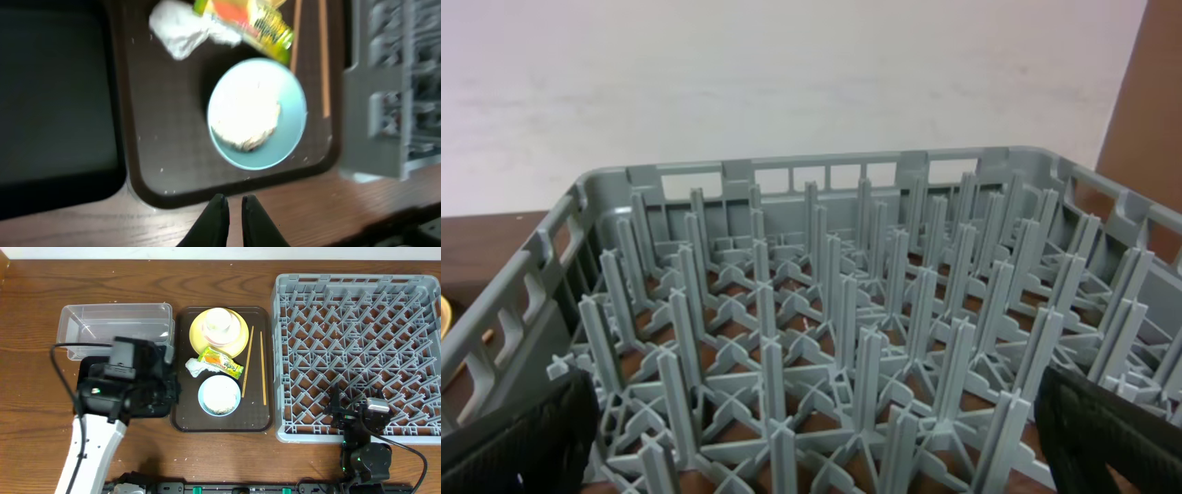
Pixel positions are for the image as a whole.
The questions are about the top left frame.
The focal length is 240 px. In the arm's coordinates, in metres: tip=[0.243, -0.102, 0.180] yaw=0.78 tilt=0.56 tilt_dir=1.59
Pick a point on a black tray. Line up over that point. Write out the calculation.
Black tray: pixel (48, 102)
Spot straight below the gripper: (167, 144)
Error right in the picture ~ -0.108 m
Error up in the picture ~ 0.045 m
Picture right, in the arm's axes = (cos(yaw), sin(yaw)) = (cos(0.78), sin(0.78)) = (0.711, 0.703)
Picture up, in the arm's axes = (-sin(yaw), cos(yaw)) = (-0.703, 0.711)
Move = error right * picture right + error up * picture up = -0.108 * (0.711, 0.703) + 0.045 * (-0.703, 0.711) = (-0.108, -0.044) m
Goal = tip + move = (0.243, -0.102) + (-0.108, -0.044) = (0.135, -0.146) m
Distance to move = sqrt((-0.108)**2 + (-0.044)**2) = 0.117 m
Lined up already (within 0.02 m)? 0.117 >= 0.02, so no
